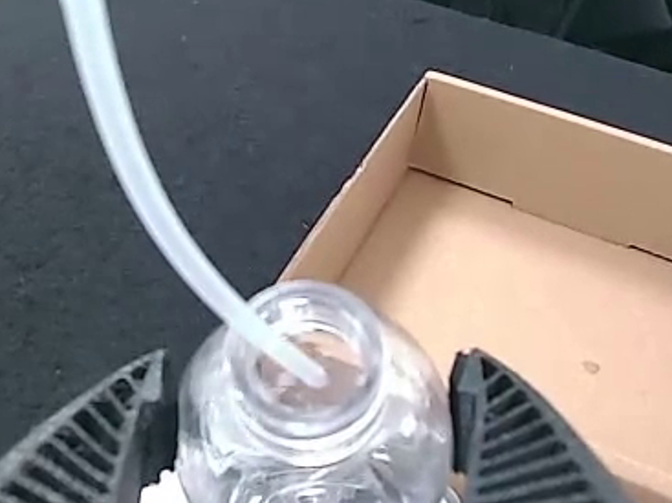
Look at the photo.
**Question:** How far do you reckon the upright bottle seen at (317, 481) is from the cardboard box seen at (608, 160)? Roughly is fine.
**Answer:** Roughly 0.26 m.

**Question:** Depth of the surface at (259, 198) from the viewer? Roughly is fine.
**Answer:** Roughly 0.37 m.

**Question:** The upright bottle seen at (317, 481) — depth? Roughly is fine.
**Answer:** Roughly 0.12 m.

**Question:** Is the surface at (440, 295) located more distant from the camera compared to the surface at (552, 53)?
**Answer:** No.

**Question:** Is it the surface at (431, 55) or the cardboard box seen at (608, 160) that's closer to the camera?
**Answer:** The cardboard box seen at (608, 160).

**Question:** So how far away from us is the surface at (495, 300) in this picture? Roughly is fine.
**Answer:** Roughly 0.35 m.

**Question:** Range to the surface at (28, 324)? Roughly is fine.
**Answer:** Roughly 0.31 m.

